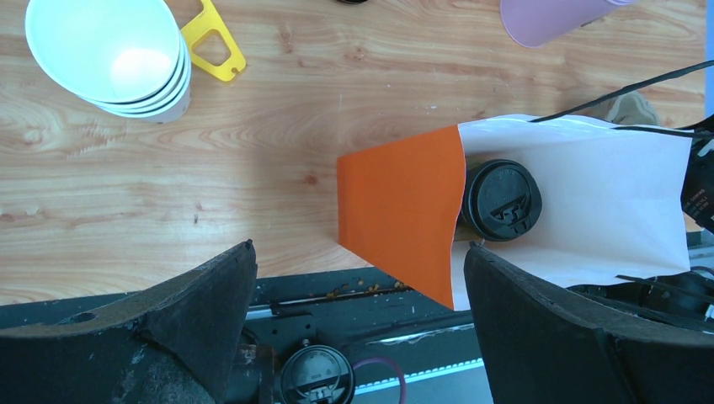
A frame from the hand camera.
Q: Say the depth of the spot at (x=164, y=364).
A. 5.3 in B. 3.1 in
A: B.
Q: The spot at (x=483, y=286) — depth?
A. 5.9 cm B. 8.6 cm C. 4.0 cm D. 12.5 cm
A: D.
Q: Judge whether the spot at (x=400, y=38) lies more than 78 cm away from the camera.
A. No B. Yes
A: A.
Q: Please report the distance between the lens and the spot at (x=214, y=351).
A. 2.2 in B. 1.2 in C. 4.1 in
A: C.
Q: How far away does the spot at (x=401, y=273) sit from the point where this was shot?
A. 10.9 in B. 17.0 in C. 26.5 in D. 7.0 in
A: A.
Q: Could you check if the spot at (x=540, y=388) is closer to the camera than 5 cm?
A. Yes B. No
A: B.
